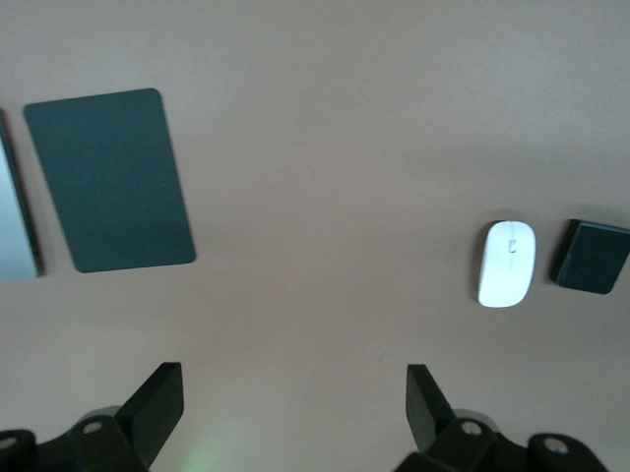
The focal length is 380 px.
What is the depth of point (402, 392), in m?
0.537
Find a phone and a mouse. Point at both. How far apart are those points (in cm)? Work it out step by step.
Phone: pixel (593, 256), depth: about 45.2 cm
Mouse: pixel (508, 264), depth: about 44.4 cm
Difference in the image plane: about 10.7 cm
Depth difference = 45.2 - 44.4 = 0.8 cm
Straight-line distance = sqrt(difference in the image plane^2 + depth difference^2) = sqrt(10.7^2 + 0.8^2) = 10.7 cm
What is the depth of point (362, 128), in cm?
42.5
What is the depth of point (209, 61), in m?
0.408
